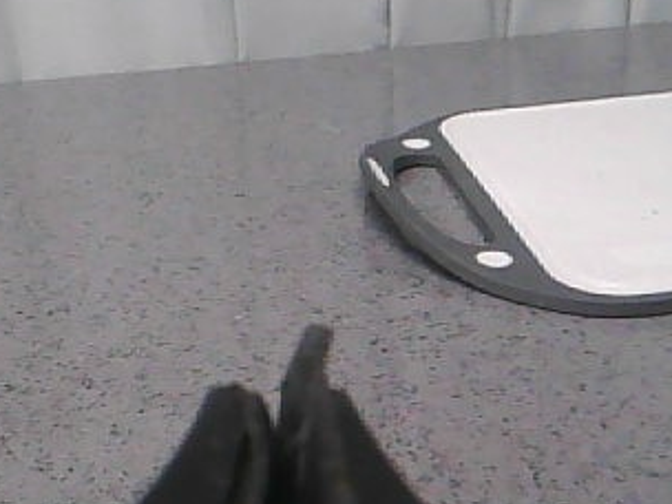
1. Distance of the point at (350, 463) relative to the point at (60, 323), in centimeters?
36.4 centimeters
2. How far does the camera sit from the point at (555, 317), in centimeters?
43.5 centimeters
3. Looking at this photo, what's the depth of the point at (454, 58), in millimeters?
778 millimeters
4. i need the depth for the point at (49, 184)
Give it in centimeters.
59.1 centimeters
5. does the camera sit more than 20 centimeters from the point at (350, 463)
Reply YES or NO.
NO
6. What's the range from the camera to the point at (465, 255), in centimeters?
46.9 centimeters
